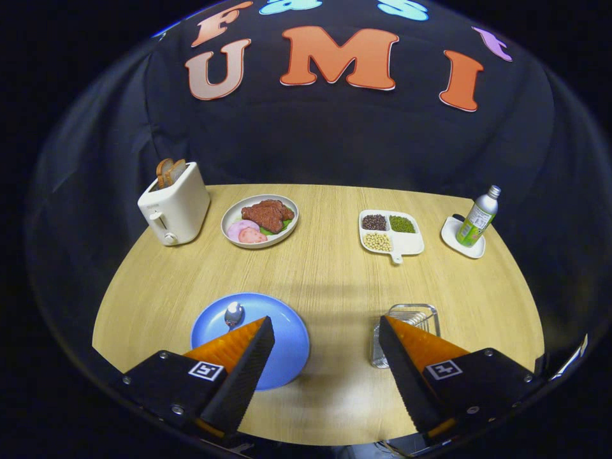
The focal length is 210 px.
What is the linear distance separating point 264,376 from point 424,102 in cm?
88.1

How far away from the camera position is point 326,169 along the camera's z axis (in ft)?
2.367

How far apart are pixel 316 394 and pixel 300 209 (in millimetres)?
510

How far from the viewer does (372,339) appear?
11.17 inches

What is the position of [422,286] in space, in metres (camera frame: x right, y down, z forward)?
(0.230, 0.130, 0.354)

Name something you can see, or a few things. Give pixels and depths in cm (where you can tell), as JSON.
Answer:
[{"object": "wire cutlery holder", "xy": [414, 318]}, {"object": "green bottle", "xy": [478, 218], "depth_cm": 34.8}, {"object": "blue plate", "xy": [287, 344], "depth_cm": 28.7}, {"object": "white toaster", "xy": [174, 207], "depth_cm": 41.7}, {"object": "metal spoon bowl", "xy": [233, 313], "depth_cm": 32.3}]

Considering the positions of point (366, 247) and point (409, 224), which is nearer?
point (366, 247)

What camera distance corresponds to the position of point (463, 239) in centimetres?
40.5

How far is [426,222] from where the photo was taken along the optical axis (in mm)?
511

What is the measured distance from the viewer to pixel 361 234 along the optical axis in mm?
465

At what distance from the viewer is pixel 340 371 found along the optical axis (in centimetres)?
24.4

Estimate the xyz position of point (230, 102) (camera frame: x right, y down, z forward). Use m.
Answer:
(-0.292, -0.532, 0.590)

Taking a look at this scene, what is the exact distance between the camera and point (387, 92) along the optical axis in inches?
18.73

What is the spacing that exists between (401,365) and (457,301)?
1.142ft

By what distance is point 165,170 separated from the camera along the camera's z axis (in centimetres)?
44.4

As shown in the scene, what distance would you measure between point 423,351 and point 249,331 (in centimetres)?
10.4

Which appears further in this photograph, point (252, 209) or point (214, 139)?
point (214, 139)

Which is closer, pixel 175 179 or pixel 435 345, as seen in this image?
pixel 435 345
